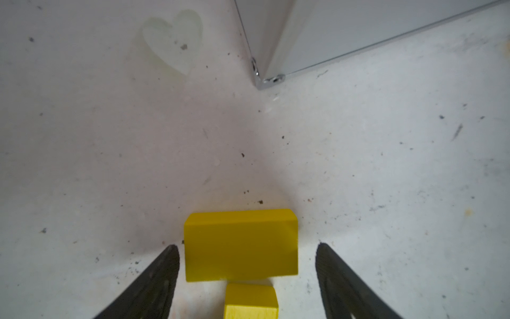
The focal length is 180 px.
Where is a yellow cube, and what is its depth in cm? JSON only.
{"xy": [251, 299], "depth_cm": 10.0}
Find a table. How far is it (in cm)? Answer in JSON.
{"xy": [110, 138], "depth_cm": 10.3}
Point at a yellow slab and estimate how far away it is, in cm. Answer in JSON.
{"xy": [241, 248], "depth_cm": 9.5}
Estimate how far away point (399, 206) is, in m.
0.115
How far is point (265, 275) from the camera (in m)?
0.096
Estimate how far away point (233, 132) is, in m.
0.107
